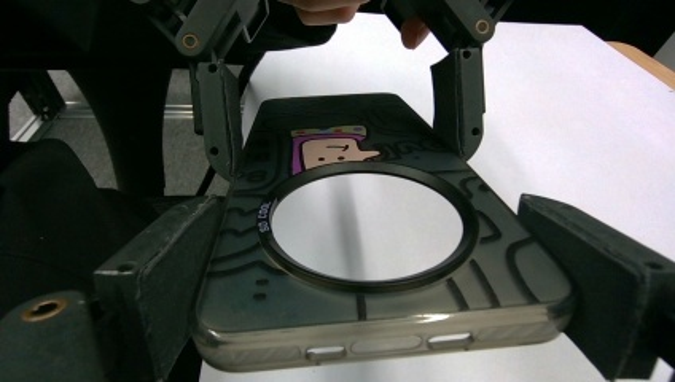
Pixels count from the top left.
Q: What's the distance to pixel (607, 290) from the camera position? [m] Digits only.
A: 0.064
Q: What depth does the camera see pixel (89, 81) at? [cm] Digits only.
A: 36.8
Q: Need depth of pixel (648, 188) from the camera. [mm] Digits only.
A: 283
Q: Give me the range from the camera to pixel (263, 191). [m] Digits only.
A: 0.098
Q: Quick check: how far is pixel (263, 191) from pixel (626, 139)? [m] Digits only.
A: 0.385
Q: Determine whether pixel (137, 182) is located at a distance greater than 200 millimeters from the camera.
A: Yep
